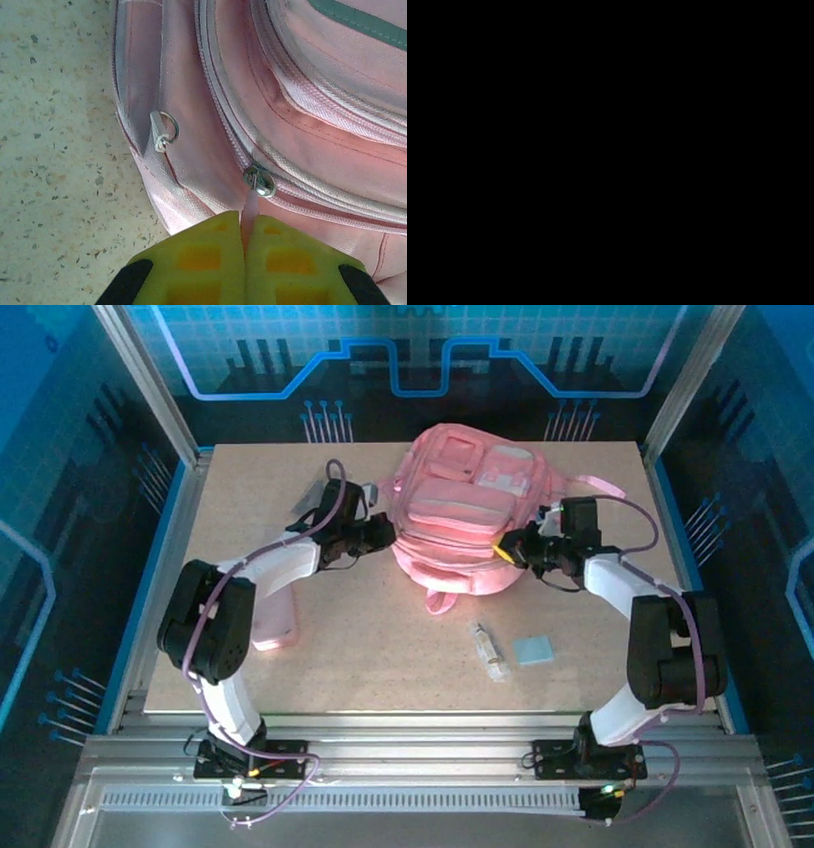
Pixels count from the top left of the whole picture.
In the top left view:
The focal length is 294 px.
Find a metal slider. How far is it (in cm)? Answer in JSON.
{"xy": [261, 182], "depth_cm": 11.5}
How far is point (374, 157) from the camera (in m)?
0.147
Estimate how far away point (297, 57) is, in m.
0.118
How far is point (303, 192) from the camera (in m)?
0.128
